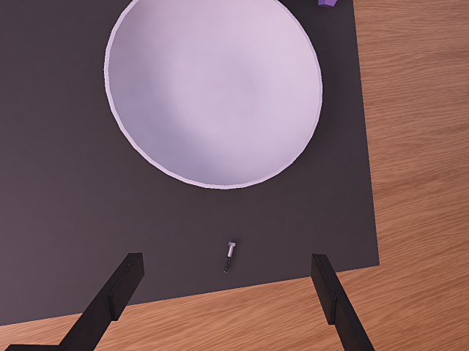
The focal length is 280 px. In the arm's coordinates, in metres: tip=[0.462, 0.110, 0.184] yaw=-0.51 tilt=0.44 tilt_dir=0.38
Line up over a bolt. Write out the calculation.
Bolt: pixel (229, 255)
Spot straight below the gripper: (195, 230)
Offset right in the image ≈ 0.031 m
Offset up in the image ≈ -0.024 m
Image right, in the arm's axes = (cos(yaw), sin(yaw)) = (cos(-0.51), sin(-0.51)) = (0.873, -0.488)
Image up, in the arm's axes = (-sin(yaw), cos(yaw)) = (0.488, 0.873)
Move = offset right × image right + offset up × image up = 0.031 × (0.873, -0.488) + (-0.024) × (0.488, 0.873) = (0.015, -0.036) m
New position = tip + move = (0.462, 0.110) + (0.015, -0.036) = (0.477, 0.074) m
Length of the move = √(0.015² + (-0.036)²) = 0.039 m
Lined up before the move (within 0.02 m)? 0.039 ≥ 0.02, so no
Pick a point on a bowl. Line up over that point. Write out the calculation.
Bowl: pixel (213, 88)
Spot straight below the gripper: (195, 230)
Offset right in the image ≈ 0.015 m
Offset up in the image ≈ 0.137 m
Image right, in the arm's axes = (cos(yaw), sin(yaw)) = (cos(-0.51), sin(-0.51)) = (0.873, -0.488)
Image up, in the arm's axes = (-sin(yaw), cos(yaw)) = (0.488, 0.873)
Move = offset right × image right + offset up × image up = 0.015 × (0.873, -0.488) + 0.137 × (0.488, 0.873) = (0.080, 0.112) m
New position = tip + move = (0.462, 0.110) + (0.080, 0.112) = (0.542, 0.222) m
Length of the move = √(0.080² + 0.112²) = 0.138 m
Lined up before the move (within 0.02 m)? 0.138 ≥ 0.02, so no
